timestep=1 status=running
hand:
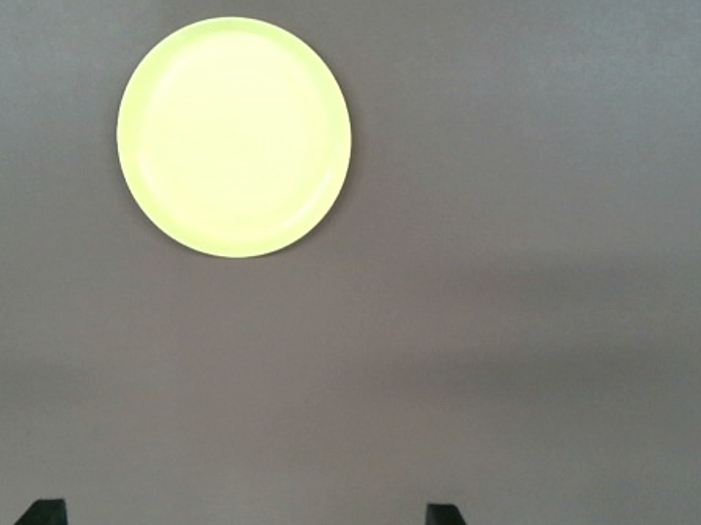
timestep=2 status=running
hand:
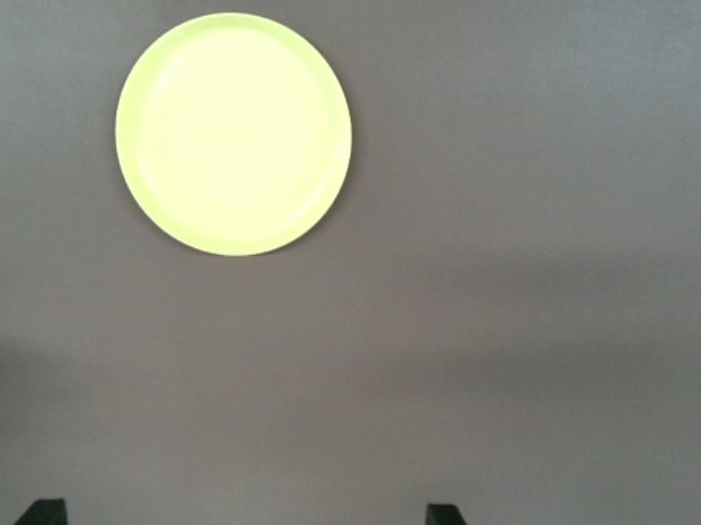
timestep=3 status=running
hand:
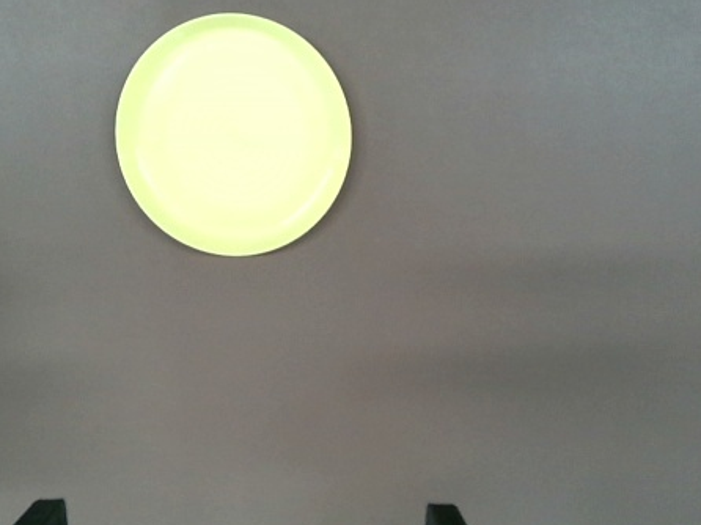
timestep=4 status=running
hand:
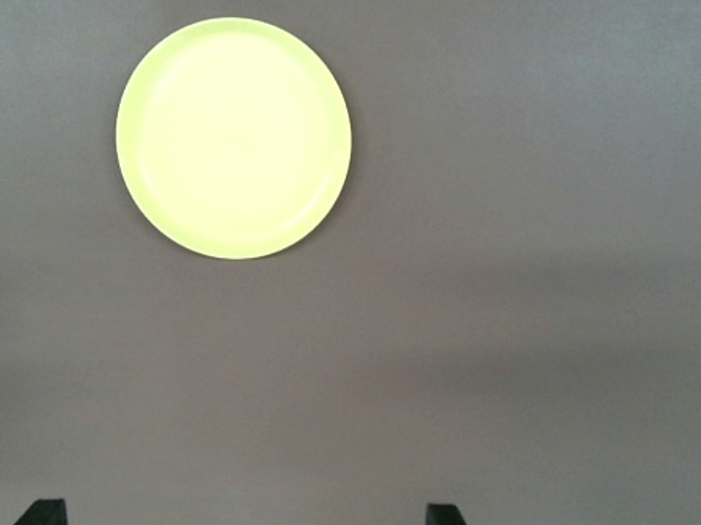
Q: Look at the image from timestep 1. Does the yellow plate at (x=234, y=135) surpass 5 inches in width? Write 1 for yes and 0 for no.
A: 1
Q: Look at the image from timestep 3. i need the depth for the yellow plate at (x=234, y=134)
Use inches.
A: 19.3 inches
